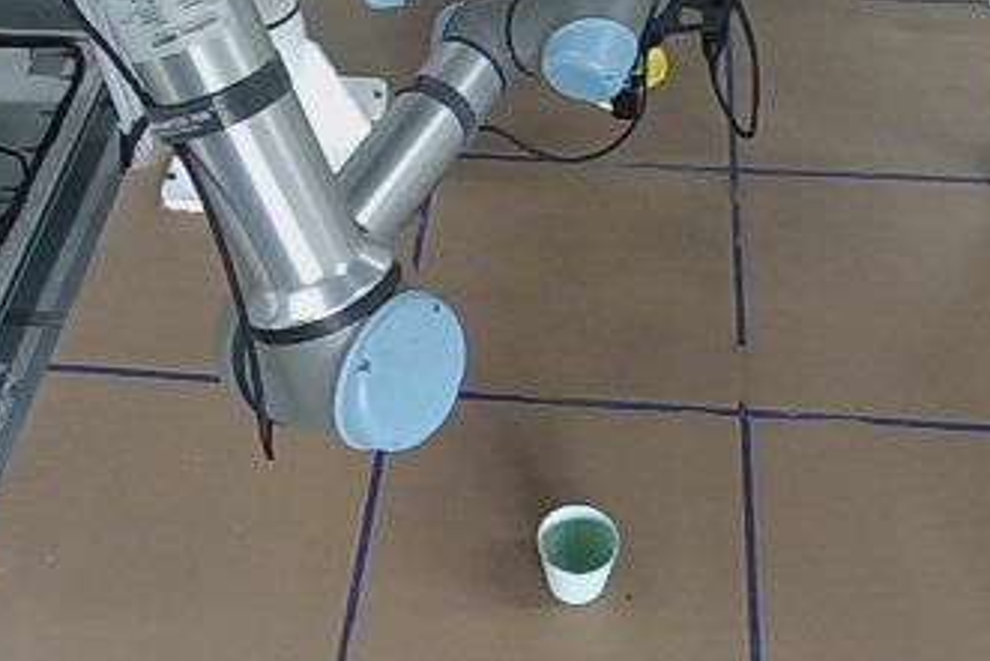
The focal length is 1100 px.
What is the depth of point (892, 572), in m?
1.119
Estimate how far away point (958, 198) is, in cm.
144.2
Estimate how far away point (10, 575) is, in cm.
111.8
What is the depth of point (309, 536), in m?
1.147
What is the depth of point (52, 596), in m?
1.107
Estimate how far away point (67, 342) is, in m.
1.290
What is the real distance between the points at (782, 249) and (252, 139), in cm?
85.1
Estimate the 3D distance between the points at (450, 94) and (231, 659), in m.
0.571
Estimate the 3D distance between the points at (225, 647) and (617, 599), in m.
0.387
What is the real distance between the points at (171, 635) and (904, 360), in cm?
85.8
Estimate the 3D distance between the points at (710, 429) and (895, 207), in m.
0.440
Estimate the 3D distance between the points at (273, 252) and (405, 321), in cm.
9.9
